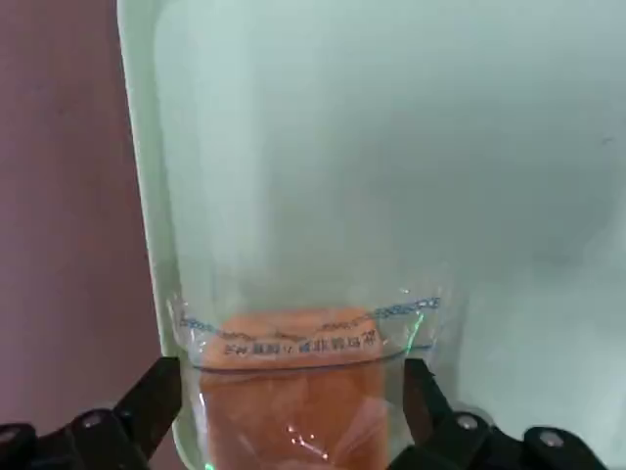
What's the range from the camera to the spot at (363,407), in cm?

16.5

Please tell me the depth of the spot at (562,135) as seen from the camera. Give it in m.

0.167

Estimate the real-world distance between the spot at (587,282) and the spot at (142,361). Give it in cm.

22.5

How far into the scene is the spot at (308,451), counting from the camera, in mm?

164

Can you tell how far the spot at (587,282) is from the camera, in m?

0.177

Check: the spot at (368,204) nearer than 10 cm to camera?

Nope

